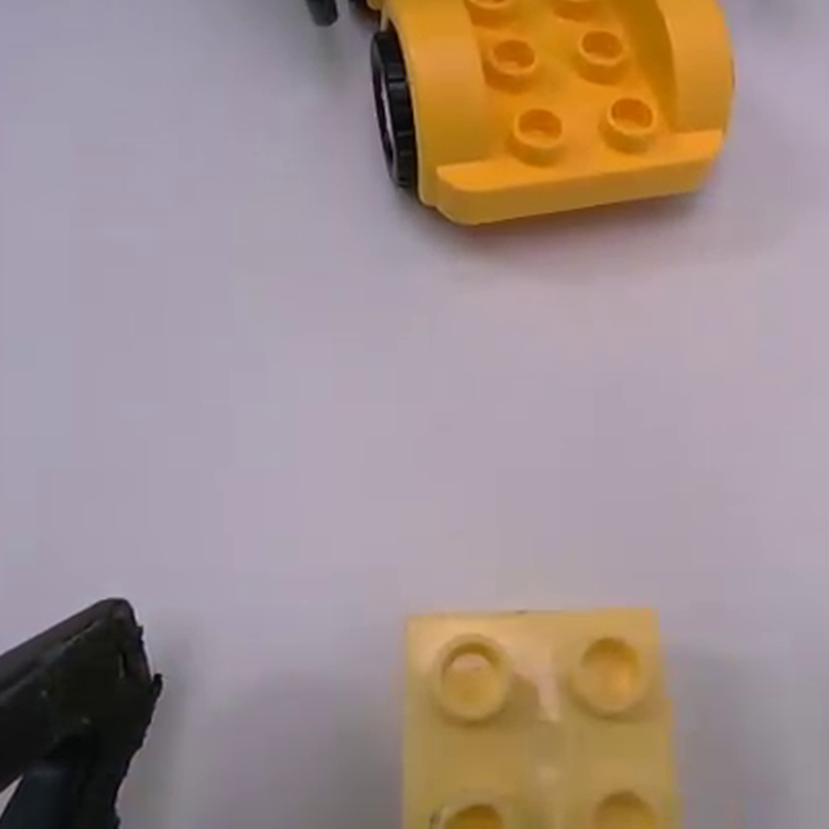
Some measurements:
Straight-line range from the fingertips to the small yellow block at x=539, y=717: 0.9 centimeters.
